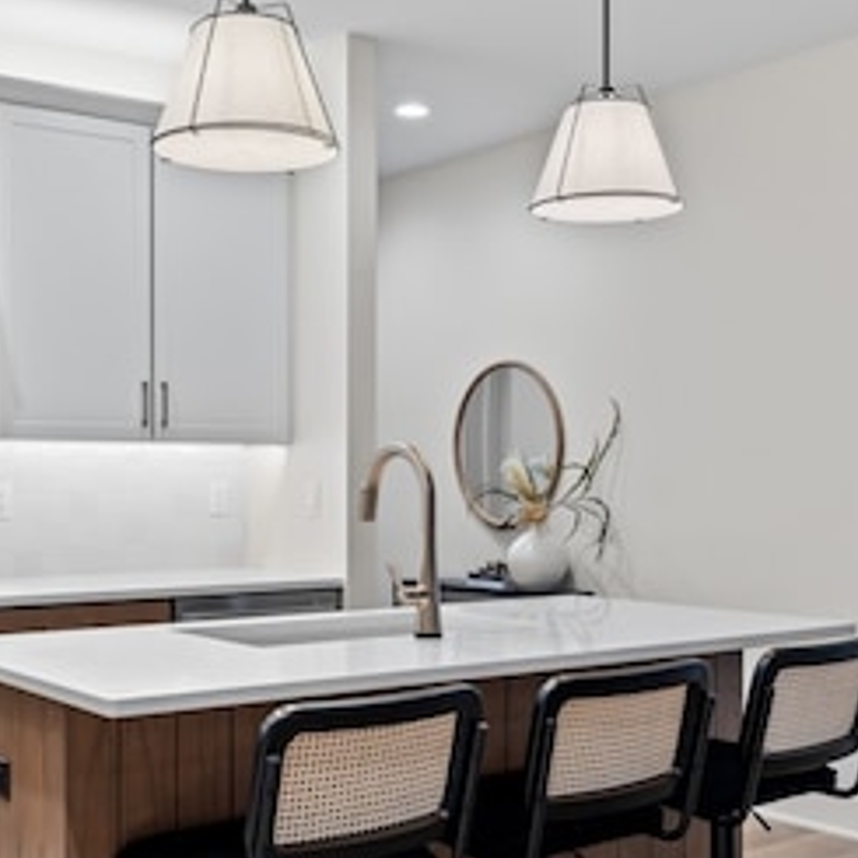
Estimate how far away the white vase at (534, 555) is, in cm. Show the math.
Opposite edges: (504, 559), (571, 559)
Real size ≈ 17.5 cm
Apparent size = 571 - 504 = 67 px
Focal length ≈ 1400 px
Distance from the camera = focal length * real size / apparent size = 1400 * 17.5 / 67 = 365.7 cm
